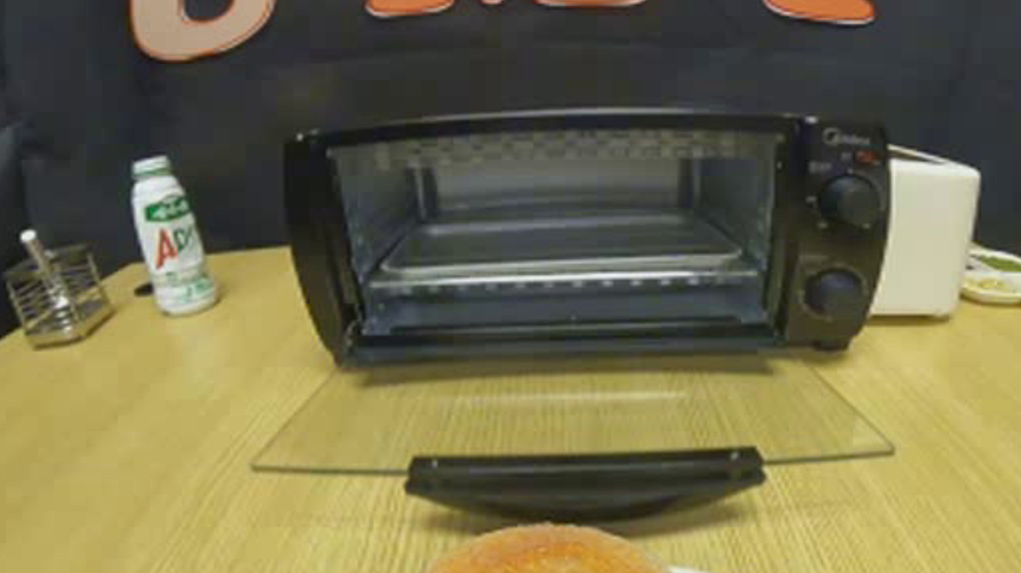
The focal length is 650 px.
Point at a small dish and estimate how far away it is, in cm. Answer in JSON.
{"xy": [1018, 276], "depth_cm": 52.8}
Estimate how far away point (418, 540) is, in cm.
28.3
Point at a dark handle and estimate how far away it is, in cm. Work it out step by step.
Location: (584, 480)
Opposite edges: (408, 493), (762, 482)
Size in pixels = sqrt((762 - 408)^2 + (493 - 482)^2) = 354 px
Real size ≈ 14.7 cm
Depth = focal length * real size / size in pixels = 650 * 14.7 / 354 = 27.0 cm
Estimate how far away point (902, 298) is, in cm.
45.6
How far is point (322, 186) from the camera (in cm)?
35.6
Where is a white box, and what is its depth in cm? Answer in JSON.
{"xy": [928, 232], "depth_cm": 42.1}
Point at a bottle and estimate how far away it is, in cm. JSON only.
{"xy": [172, 236], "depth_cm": 54.9}
